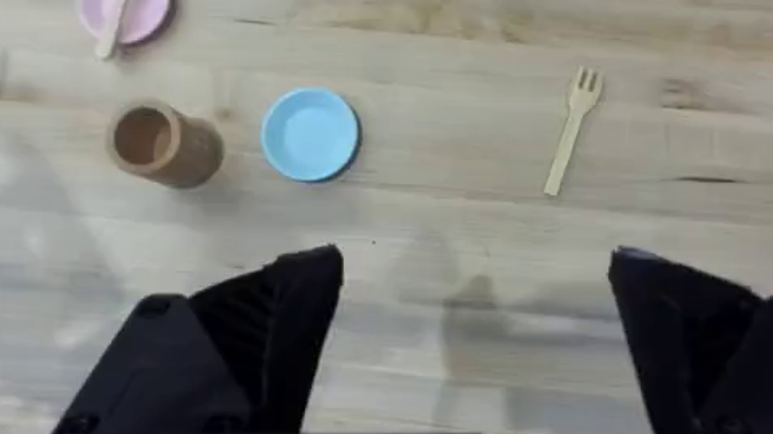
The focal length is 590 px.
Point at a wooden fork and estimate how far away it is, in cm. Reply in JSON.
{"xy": [572, 129], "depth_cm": 48.1}
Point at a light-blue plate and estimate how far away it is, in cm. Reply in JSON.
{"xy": [309, 134], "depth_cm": 48.8}
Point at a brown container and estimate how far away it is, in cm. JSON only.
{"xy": [157, 142], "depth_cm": 47.0}
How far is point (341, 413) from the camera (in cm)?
46.3
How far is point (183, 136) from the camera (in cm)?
44.1
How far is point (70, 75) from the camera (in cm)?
50.5
